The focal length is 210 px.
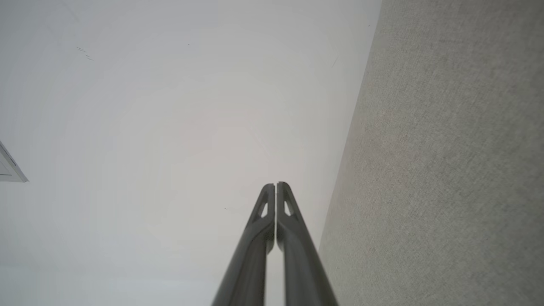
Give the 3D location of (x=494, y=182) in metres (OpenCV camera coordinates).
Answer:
(0.140, 0.020, 0.128)

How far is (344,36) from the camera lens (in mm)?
494

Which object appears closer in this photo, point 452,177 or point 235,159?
point 452,177

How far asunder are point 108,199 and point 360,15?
0.868 metres

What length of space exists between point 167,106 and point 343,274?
21.51 inches

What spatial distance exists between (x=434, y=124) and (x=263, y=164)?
0.482 meters

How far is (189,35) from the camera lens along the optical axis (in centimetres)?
46.7

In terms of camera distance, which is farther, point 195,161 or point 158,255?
point 158,255

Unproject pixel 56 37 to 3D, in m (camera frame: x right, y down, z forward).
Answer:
(-0.473, -0.250, 0.434)

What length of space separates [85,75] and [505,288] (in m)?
0.734

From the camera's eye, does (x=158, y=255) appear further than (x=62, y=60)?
Yes

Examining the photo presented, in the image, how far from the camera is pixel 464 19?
0.153 metres

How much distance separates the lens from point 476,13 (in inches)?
5.64

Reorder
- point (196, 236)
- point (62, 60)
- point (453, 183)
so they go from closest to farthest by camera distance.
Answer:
1. point (453, 183)
2. point (62, 60)
3. point (196, 236)

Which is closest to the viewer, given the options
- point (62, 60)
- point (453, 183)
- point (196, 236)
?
point (453, 183)

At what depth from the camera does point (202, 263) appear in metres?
0.826

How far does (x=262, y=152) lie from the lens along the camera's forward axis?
607 millimetres

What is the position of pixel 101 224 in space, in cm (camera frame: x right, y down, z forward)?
(-56.7, 24.3, 68.4)

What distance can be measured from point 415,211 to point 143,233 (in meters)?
0.826

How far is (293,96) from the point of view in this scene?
553 millimetres

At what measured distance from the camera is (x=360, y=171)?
327mm

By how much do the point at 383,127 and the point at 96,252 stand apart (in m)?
0.991

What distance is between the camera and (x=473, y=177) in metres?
0.143
